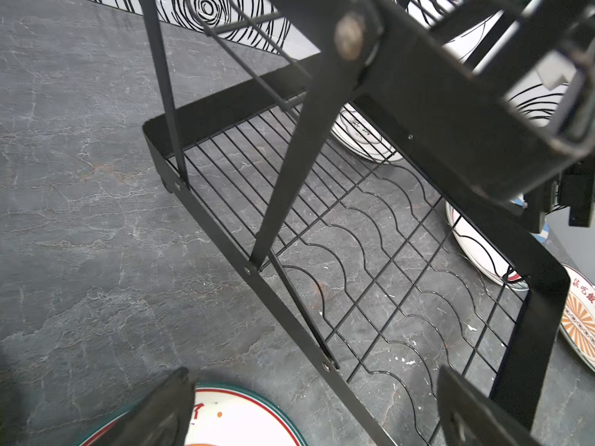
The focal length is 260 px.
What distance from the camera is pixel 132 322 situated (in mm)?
227

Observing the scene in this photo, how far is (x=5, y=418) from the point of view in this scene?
0.18 meters

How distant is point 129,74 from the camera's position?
0.36 meters

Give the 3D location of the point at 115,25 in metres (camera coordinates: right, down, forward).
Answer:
(-0.253, -0.259, 0.393)

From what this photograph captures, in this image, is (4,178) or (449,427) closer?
(449,427)

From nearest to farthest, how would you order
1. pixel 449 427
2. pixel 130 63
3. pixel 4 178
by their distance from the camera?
pixel 449 427, pixel 4 178, pixel 130 63

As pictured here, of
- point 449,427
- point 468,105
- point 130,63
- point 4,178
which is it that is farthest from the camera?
point 130,63

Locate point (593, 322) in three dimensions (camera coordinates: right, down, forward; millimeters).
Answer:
(539, 169, 433)

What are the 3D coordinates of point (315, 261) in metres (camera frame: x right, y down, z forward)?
(0.021, 0.042, 0.300)

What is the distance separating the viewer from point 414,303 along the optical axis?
31.7 centimetres

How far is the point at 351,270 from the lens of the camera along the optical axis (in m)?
0.31

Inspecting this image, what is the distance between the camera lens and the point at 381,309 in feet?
0.98

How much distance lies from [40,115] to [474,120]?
389 millimetres

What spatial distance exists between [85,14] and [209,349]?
45.1cm

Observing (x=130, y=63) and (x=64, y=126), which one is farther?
(x=130, y=63)

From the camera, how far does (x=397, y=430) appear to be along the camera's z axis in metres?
0.25

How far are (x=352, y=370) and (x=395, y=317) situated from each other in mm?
80

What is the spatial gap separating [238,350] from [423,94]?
24.0 cm

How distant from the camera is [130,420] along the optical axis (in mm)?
69

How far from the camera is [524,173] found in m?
0.06

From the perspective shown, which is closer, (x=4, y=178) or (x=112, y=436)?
(x=112, y=436)

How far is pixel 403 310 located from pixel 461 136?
0.29 metres

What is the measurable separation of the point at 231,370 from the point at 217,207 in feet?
0.51
